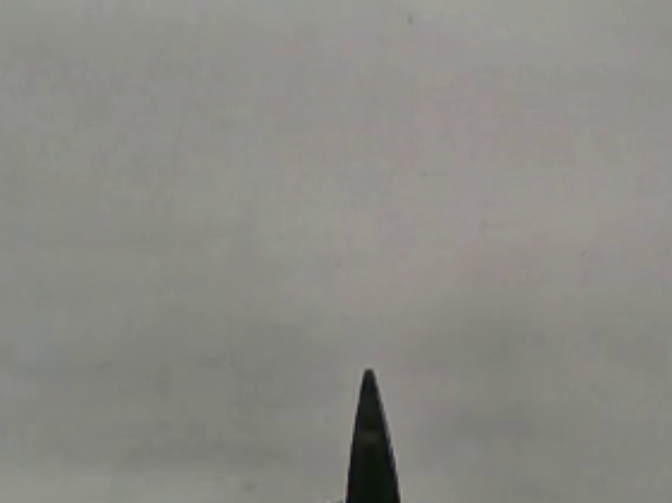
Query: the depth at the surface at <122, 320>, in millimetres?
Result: The camera is 193 mm from the surface at <122, 320>.
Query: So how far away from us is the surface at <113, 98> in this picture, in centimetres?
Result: The surface at <113, 98> sits about 18.1 cm away.
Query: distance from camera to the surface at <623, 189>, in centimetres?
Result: 18.0 cm, roughly.
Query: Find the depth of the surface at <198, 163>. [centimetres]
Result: That's 18.3 cm.
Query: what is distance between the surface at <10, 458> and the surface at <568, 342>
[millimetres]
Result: Somewhere around 121 mm.
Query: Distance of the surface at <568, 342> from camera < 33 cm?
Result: yes
